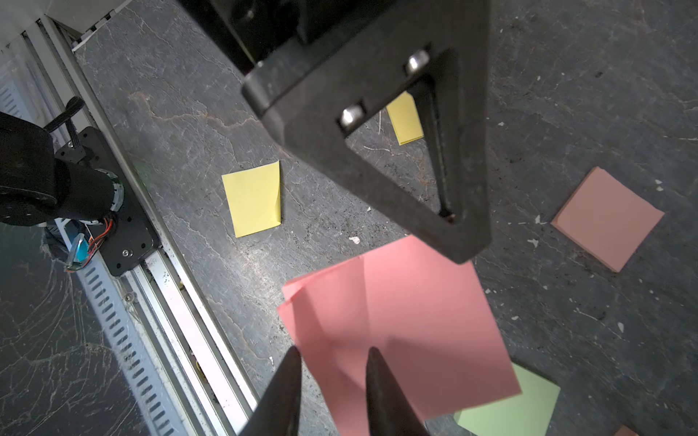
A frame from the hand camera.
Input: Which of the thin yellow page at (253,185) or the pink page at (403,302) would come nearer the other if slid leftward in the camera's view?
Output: the pink page
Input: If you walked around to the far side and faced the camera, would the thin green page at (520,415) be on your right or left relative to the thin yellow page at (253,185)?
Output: left
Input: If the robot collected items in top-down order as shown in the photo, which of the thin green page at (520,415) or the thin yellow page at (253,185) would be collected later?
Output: the thin green page
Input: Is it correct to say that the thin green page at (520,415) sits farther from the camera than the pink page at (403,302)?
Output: yes
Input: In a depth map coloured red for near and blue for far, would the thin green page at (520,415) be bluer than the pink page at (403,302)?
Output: yes
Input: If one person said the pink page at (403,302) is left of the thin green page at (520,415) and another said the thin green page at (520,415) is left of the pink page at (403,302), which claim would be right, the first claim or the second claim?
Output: the first claim
